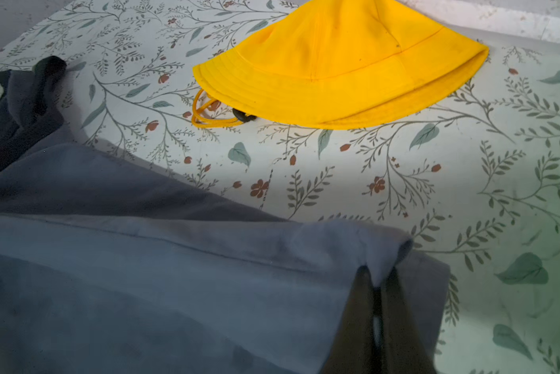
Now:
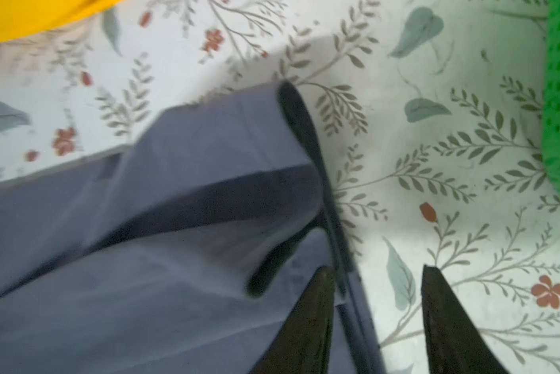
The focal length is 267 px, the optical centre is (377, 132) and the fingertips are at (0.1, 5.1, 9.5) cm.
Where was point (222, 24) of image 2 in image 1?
[388, 178]
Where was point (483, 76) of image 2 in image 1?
out of view
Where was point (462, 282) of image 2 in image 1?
out of view
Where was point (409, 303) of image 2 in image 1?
out of view
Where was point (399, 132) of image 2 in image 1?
[481, 345]
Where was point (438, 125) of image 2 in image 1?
[516, 363]
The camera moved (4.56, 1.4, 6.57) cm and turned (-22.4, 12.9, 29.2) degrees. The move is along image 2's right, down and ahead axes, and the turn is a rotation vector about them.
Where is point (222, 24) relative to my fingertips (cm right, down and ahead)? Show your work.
In image 1: (388, 178)
Lens distortion: small
Corrected for the turn = (388, 178) rotated by (22.4, -12.9, -29.2) degrees = (324, 80)
Shift in x = 324 - 222 = 102 px
Pixels from centre = 324 - 377 = -53 px
Depth = (focal length · move right - pixels from centre · move ahead) / shift = (267 · 4.56 - (-53) · 6.57) / 102 = (1217.52 - (-348.21)) / 102 = 1565.73 / 102 = 15.4 cm
Right of the camera ≈ -9.0 cm
Down from the camera ≈ -5.8 cm
From the fingertips = (right, down, depth) - fingertips = (-9.0, -5.8, 15.4) - (0.1, 5.1, 9.5) = (-9.1, -10.9, 5.9) cm
If I closed now, would that point be between the fingertips? no
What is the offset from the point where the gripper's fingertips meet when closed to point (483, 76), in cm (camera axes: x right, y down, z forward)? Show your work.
In image 1: out of view, so can't triangulate
Depth by eye ≈ 13.7 cm
Right of the camera ≈ 5.5 cm
Down from the camera ≈ -2.6 cm
From the fingertips = (right, down, depth) - fingertips = (5.5, -2.6, 13.7) - (0.1, 5.1, 9.5) = (5.4, -7.7, 4.2) cm
If I closed now, would that point be between the fingertips? no
